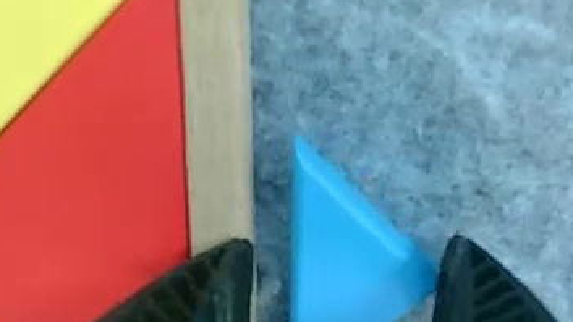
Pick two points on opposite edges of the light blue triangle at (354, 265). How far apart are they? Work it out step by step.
Real size ≈ 2.3 cm
Edge pixels: (292, 264), (435, 267)
Size in pixels = √((435 − 292)² + (267 − 264)²) = 143 px
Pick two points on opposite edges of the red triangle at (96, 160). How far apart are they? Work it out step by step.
Real size ≈ 3.3 cm
Edge pixels: (33, 101), (189, 247)
Size in pixels = √((189 − 33)² + (247 − 101)²) = 214 px
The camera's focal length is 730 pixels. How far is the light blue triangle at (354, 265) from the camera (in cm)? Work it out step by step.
Distance = focal length × real size ÷ size in pixels = 730 × 2.3 ÷ 143 = 11.7 cm
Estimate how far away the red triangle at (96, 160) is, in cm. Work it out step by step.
Distance = focal length × real size ÷ size in pixels = 730 × 3.3 ÷ 214 = 11.3 cm
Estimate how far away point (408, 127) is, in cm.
11.9
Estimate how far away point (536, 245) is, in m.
0.124
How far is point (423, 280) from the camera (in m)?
0.119
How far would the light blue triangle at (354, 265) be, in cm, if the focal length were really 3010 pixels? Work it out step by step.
Distance = focal length × real size ÷ size in pixels = 3010 × 2.3 ÷ 143 = 48.4 cm
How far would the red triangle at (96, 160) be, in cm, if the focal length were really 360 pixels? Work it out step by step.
Distance = focal length × real size ÷ size in pixels = 360 × 3.3 ÷ 214 = 5.6 cm
